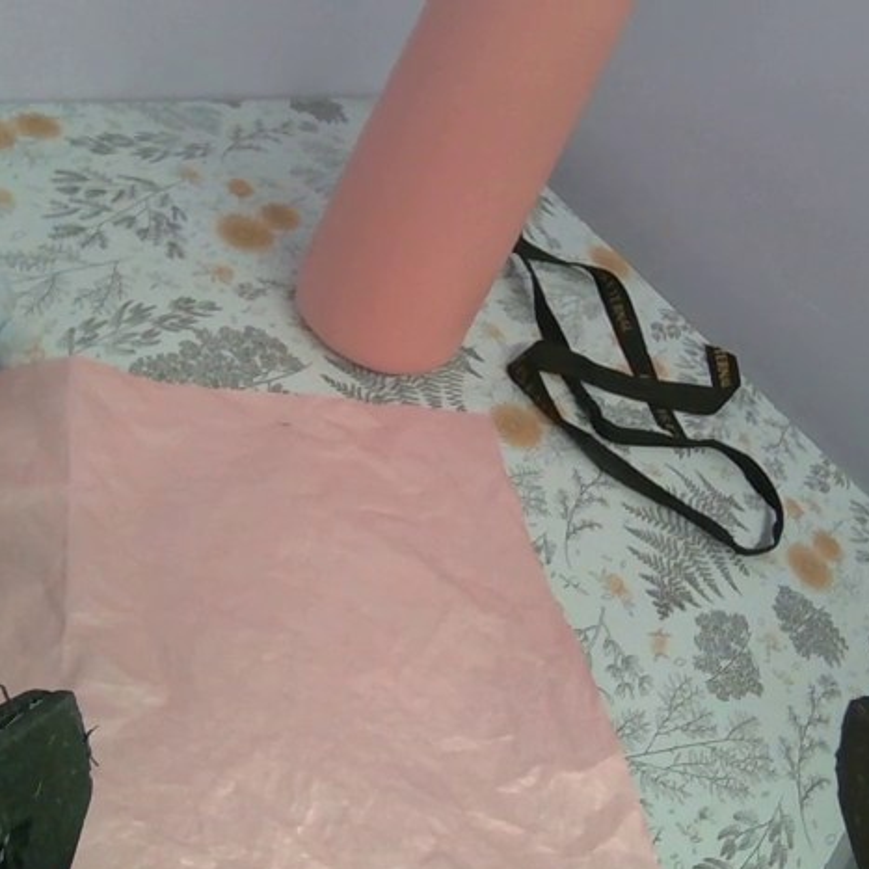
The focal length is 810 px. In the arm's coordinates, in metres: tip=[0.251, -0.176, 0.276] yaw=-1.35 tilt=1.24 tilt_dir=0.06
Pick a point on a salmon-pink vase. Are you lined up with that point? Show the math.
Salmon-pink vase: pixel (494, 79)
Spot straight below the gripper: below the image
Offset right in the image ≈ 0.044 m
Offset up in the image ≈ 0.367 m
Image right, in the arm's axes = (cos(yaw), sin(yaw)) = (cos(-1.35), sin(-1.35)) = (0.219, -0.976)
Image up, in the arm's axes = (-sin(yaw), cos(yaw)) = (0.976, 0.219)
Move = offset right * image right + offset up * image up = 0.044 * (0.219, -0.976) + 0.367 * (0.976, 0.219) = (0.368, 0.037) m
Target = tip + move = (0.251, -0.176) + (0.368, 0.037) = (0.619, -0.139) m
Distance to move = sqrt(0.368^2 + 0.037^2) = 0.370 m
Lined up (within 0.02 m)? 0.370 >= 0.02, so no
